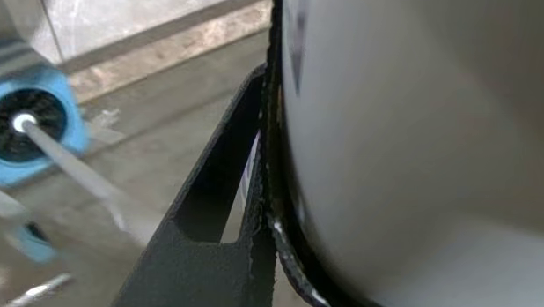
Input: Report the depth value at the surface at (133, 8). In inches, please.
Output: around 31.7 inches
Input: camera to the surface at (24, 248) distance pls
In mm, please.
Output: around 547 millimeters
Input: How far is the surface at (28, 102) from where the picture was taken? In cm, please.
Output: around 60.6 centimeters
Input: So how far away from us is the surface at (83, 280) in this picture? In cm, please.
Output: around 51.2 centimeters
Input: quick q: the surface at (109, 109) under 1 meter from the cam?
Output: yes
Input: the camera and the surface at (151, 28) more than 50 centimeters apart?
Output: yes
